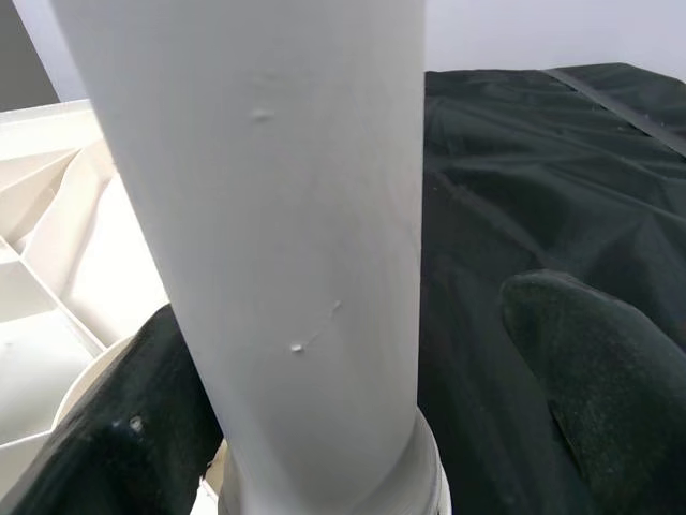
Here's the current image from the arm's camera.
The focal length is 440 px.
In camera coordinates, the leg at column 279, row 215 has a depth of 6 cm.
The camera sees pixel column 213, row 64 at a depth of 5 cm.
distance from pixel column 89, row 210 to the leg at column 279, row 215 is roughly 34 cm
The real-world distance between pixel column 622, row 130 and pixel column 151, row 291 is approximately 44 cm.
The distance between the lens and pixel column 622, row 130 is 42 cm.
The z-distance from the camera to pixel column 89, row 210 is 34 cm.
